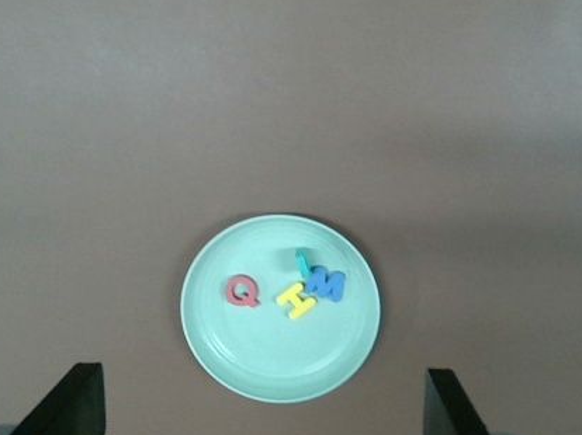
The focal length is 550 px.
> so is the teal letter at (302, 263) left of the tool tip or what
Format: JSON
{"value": false}
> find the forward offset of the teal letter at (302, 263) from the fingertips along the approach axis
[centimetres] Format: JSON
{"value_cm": 36.1}
